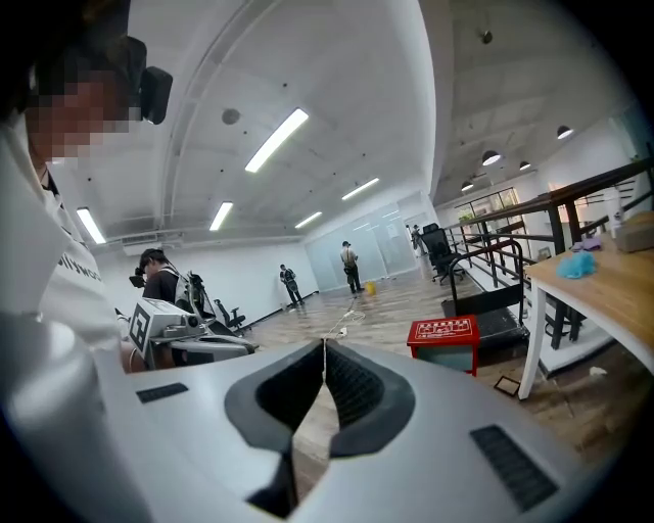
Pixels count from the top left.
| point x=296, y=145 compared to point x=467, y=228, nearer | point x=296, y=145 |
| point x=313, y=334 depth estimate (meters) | 2.56 |
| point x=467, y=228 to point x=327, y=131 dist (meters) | 6.03 |
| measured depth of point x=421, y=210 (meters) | 5.00 |
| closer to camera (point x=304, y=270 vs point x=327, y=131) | point x=327, y=131 |
